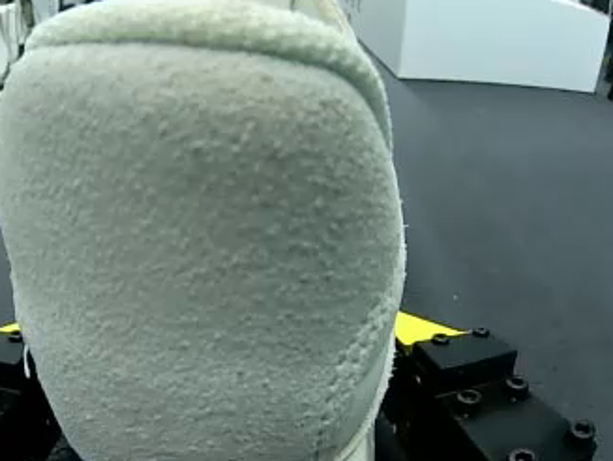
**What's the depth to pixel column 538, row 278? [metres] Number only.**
0.167

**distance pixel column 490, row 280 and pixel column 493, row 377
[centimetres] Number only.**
9.6

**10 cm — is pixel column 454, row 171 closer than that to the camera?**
no

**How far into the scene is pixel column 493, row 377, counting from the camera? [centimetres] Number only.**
8.0

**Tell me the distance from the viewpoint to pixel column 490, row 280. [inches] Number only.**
6.6

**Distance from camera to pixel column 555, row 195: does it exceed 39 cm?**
no

